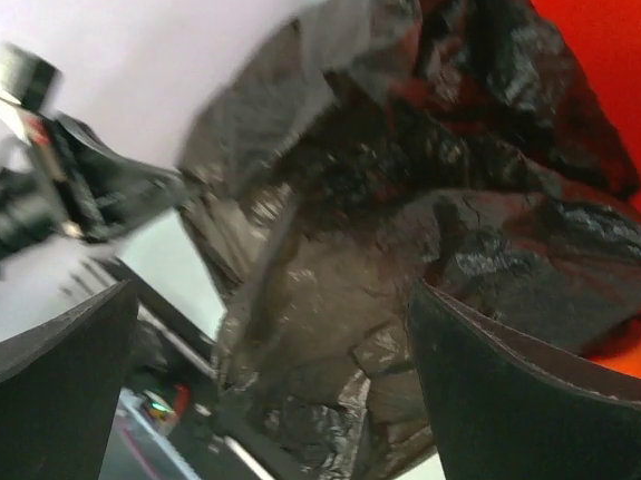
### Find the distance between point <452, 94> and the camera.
346 millimeters

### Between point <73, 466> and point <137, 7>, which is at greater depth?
point <137, 7>

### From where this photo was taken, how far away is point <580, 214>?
268 millimeters

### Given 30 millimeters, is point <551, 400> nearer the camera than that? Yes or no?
no

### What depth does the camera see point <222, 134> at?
309 millimeters

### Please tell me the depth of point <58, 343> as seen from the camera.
92 millimeters

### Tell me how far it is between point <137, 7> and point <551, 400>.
835 millimeters

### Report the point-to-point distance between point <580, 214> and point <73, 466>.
263 millimeters

